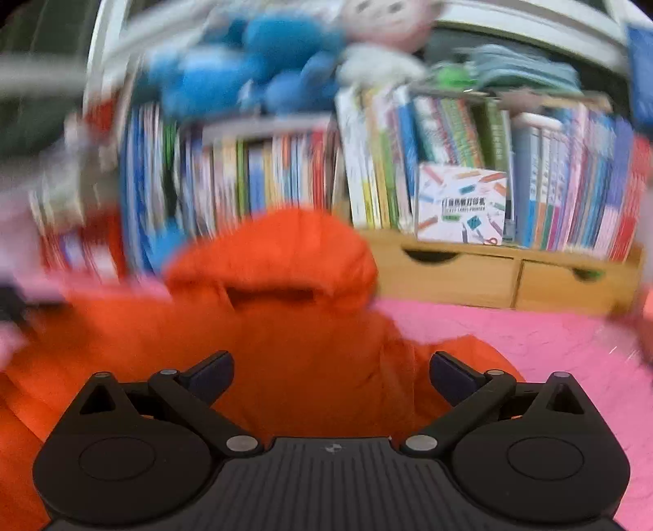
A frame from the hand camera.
[INFO] pixel x=203, y=70 depth from viewpoint: 13.6 inches
[INFO] range to pixel x=267, y=160: 16.3 inches
[INFO] measured depth of pixel x=411, y=33: 13.9 inches
[INFO] pixel x=388, y=107 distance to camera: 14.9 inches
